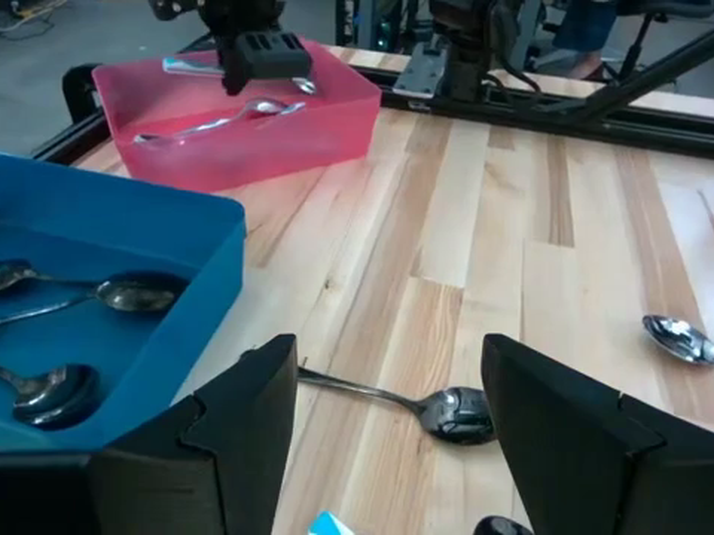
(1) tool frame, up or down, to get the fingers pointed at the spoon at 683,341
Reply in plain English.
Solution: The gripper should go down.
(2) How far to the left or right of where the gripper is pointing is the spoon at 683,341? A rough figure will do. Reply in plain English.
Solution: Estimate: 22 centimeters right.
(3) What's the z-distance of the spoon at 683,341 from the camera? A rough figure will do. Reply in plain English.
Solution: Looks like 33 centimeters.
